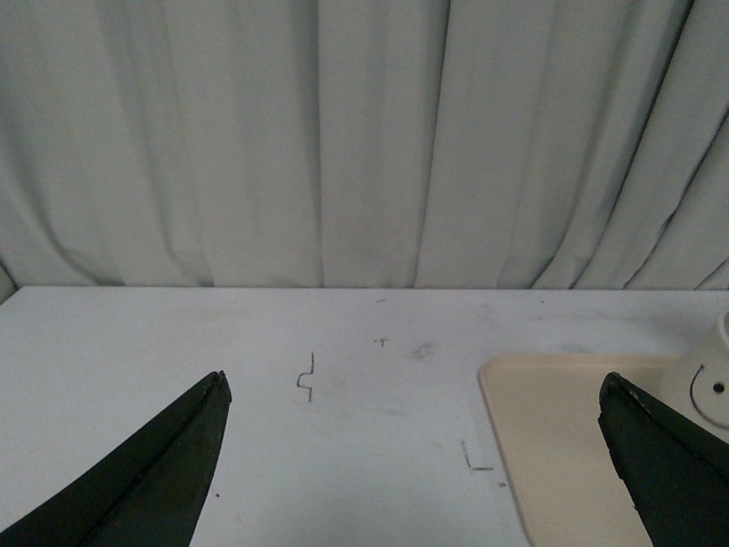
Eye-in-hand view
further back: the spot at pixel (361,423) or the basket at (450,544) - Not found
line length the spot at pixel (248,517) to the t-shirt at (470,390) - Can't see any t-shirt
pixel of the counter - (170,329)
estimated 3D distance, the spot at pixel (502,162) to the spot at pixel (76,365) - 49.8 centimetres
